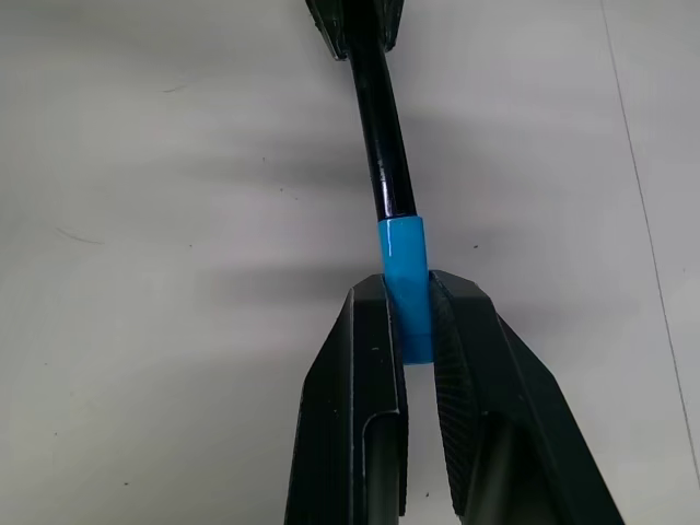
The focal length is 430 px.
**Question:** Give the depth of point (665, 365) relative to the camera. (Unit: inches) Round it.
**Answer:** In camera coordinates, point (665, 365) has a depth of 8in.

**Question:** What's the range from the camera to point (171, 233) (inches)? Round it.
**Answer:** Seen from the camera, point (171, 233) lies at a depth of 6in.

**Question:** Range to point (61, 410) (inches)? Round it.
**Answer:** From the viewpoint of this photo, point (61, 410) is 5in away.

**Question:** Determine whether point (646, 176) is located at a distance greater than 20in from the camera.
**Answer:** No

**Question:** Estimate how far from the lens point (162, 103) is. (Unit: inches) Round it.
**Answer:** From where the picture was taken, point (162, 103) is about 6in away.

**Question:** How much extra distance from the camera does point (155, 86) have compared with point (326, 36) (inches)? Round it.
**Answer:** Compared with point (326, 36), point (155, 86) is farther from the lens by 2in.

